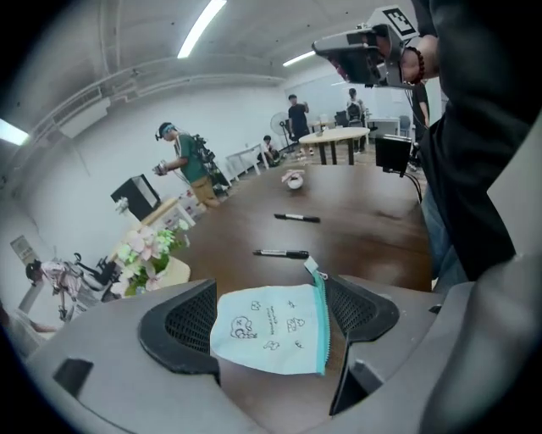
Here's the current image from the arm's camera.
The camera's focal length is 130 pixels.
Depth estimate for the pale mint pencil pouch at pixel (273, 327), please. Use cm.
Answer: 16.8 centimeters
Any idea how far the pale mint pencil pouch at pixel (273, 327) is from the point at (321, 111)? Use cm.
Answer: 574.5 centimeters
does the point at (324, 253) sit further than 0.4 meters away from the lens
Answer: no
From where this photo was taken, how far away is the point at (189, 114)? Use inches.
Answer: 86.7 inches
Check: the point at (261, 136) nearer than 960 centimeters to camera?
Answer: yes
